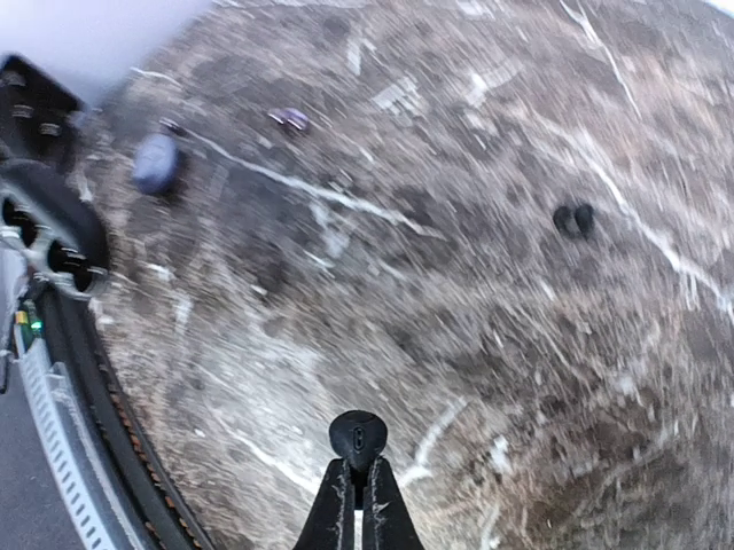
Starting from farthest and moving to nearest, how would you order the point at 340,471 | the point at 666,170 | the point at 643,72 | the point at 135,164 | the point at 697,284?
the point at 135,164, the point at 643,72, the point at 666,170, the point at 697,284, the point at 340,471

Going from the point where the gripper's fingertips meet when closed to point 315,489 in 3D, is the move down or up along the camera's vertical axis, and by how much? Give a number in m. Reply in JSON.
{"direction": "down", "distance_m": 0.069}

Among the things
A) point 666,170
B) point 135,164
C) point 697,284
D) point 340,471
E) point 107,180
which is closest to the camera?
point 340,471

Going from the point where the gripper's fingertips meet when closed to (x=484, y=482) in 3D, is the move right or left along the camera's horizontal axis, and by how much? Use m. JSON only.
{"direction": "right", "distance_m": 0.066}

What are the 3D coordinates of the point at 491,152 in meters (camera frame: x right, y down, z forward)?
(0.092, -0.084, 0.248)

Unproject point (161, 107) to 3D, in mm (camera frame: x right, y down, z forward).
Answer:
(-228, -198, 394)

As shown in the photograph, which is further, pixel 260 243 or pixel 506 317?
pixel 260 243

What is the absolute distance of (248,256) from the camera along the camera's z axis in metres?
0.271

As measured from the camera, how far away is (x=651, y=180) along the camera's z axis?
0.680 feet

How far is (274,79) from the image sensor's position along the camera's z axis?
0.345 m

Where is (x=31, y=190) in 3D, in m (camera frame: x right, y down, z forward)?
(-0.115, -0.030, 0.104)

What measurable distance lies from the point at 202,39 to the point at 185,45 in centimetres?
3.1

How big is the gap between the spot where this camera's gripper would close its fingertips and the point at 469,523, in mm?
124

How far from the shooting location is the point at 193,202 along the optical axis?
310 mm

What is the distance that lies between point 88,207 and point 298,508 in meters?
0.187

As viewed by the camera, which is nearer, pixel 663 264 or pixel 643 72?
pixel 663 264

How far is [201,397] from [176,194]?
183mm

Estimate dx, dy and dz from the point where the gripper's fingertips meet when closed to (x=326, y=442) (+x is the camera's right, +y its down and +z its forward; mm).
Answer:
(-17, 42, 115)

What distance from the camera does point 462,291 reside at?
0.720 feet

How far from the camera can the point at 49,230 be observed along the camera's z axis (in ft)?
0.362

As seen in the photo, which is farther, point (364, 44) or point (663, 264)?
point (364, 44)

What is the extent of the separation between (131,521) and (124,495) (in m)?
0.021

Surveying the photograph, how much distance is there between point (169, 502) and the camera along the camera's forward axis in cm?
22.0

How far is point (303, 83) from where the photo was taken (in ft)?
1.083

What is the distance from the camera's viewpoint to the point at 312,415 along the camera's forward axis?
0.217 m

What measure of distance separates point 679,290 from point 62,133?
1.206 feet

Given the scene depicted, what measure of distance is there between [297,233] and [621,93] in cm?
27.4
